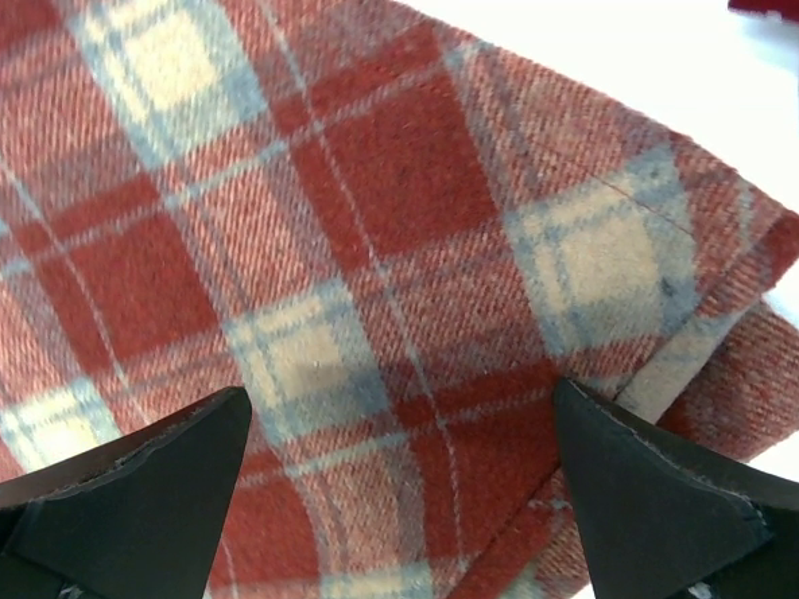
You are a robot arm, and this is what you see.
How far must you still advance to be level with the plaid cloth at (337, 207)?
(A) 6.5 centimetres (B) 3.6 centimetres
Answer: B
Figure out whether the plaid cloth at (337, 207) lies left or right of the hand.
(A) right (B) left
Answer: B
